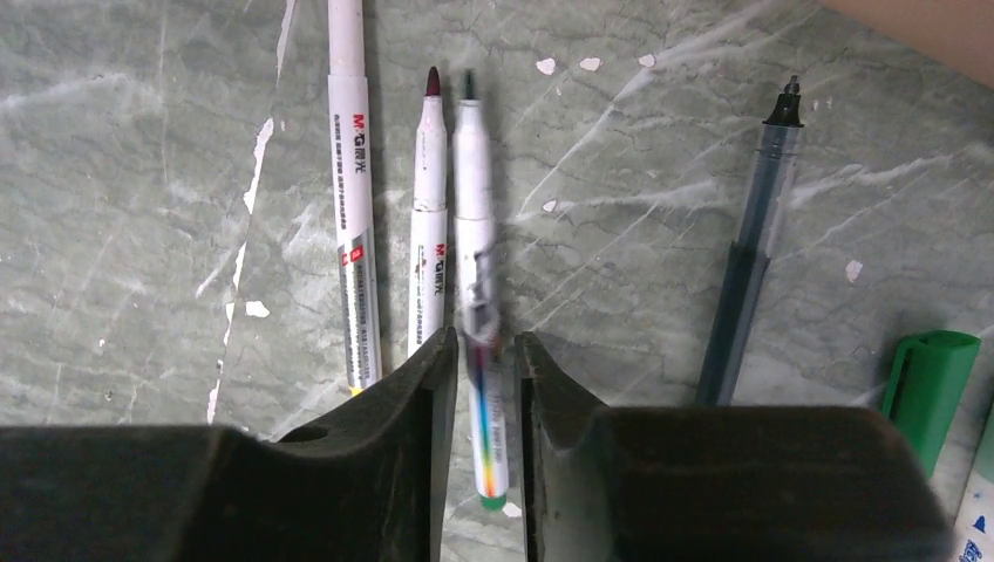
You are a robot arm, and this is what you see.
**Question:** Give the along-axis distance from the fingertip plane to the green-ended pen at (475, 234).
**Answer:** 1.8 cm

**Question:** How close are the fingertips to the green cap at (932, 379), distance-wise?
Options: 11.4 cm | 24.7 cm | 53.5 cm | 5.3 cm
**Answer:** 11.4 cm

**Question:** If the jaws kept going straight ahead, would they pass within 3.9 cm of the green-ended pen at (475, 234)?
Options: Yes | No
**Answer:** Yes

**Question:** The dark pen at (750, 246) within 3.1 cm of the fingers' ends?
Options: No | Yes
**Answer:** No

